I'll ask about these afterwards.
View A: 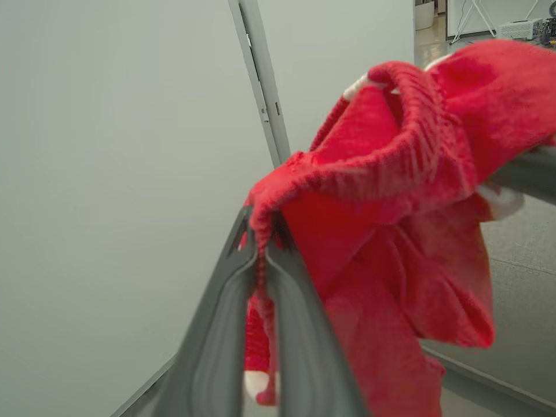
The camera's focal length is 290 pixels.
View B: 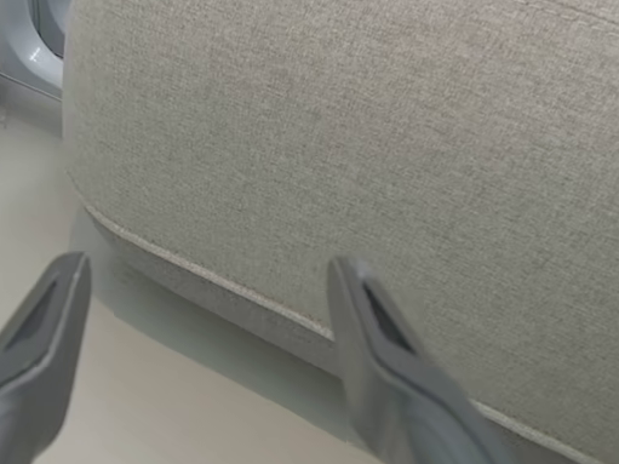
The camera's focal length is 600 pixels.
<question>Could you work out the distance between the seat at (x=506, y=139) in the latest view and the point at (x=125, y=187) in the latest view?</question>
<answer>0.219m</answer>
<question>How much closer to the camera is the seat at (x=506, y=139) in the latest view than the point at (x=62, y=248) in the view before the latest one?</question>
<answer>0.170m</answer>
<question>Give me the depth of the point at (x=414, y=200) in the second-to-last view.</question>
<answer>0.107m</answer>
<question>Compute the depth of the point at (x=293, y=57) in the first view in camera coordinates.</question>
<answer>0.765m</answer>
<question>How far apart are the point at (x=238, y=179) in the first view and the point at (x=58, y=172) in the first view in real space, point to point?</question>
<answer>0.388m</answer>
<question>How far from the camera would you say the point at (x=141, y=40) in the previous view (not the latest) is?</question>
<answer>0.467m</answer>
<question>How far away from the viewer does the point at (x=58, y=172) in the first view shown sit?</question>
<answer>0.417m</answer>
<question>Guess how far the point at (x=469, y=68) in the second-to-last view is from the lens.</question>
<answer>0.110m</answer>
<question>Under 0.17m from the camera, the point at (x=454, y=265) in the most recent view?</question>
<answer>No</answer>
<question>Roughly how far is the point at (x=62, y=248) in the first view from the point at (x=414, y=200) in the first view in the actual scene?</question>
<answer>0.539m</answer>
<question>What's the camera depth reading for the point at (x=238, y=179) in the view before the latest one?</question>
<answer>0.709m</answer>
